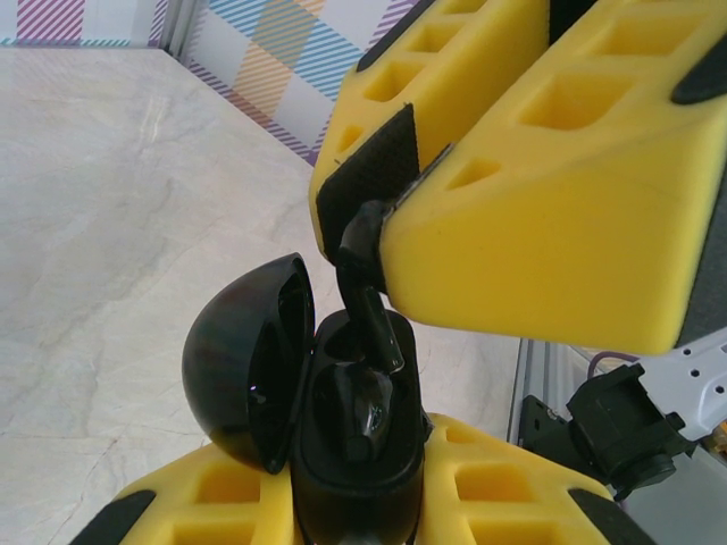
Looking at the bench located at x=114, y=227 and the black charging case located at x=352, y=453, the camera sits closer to the black charging case.
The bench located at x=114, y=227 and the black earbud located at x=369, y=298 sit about 40 centimeters from each other.
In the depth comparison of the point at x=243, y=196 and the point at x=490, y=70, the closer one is the point at x=490, y=70.
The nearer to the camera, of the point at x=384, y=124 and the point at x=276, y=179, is the point at x=384, y=124.
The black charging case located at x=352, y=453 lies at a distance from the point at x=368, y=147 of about 4 centimeters.
